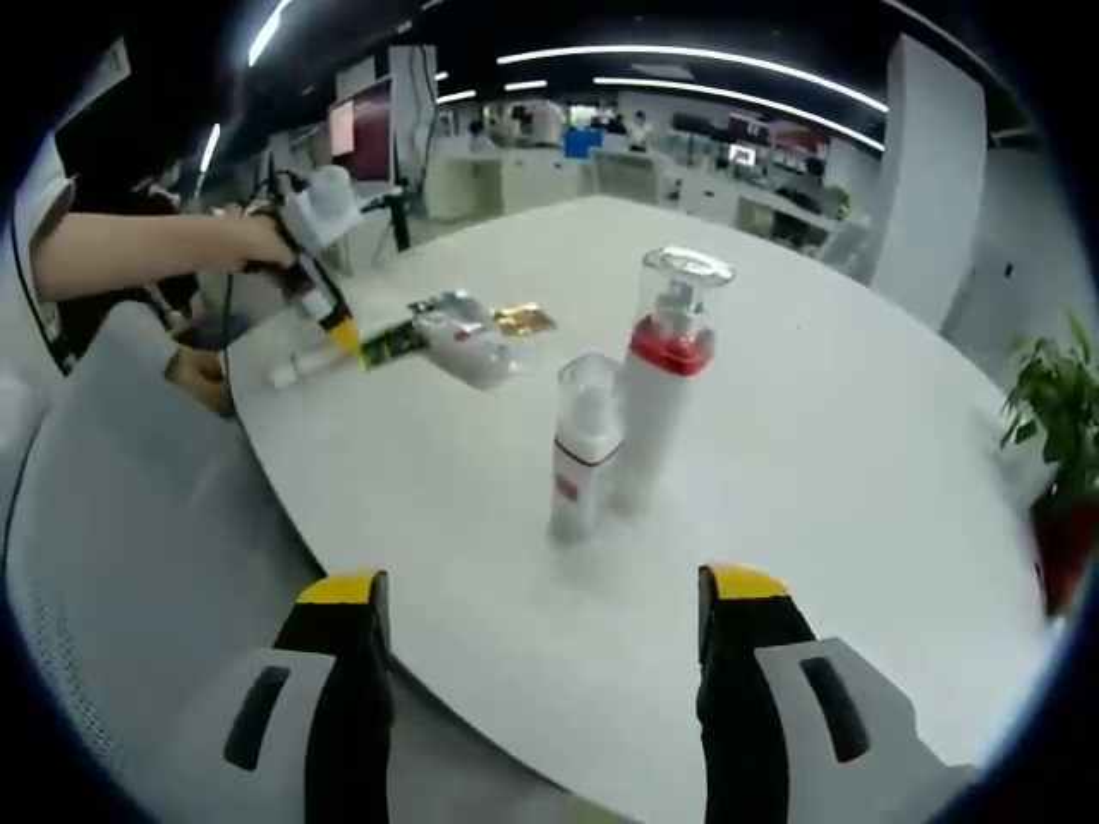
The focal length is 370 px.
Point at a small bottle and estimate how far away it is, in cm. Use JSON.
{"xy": [589, 416], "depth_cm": 16.3}
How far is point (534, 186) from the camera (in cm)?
243.9
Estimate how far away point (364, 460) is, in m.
0.276
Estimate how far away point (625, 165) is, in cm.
164.6
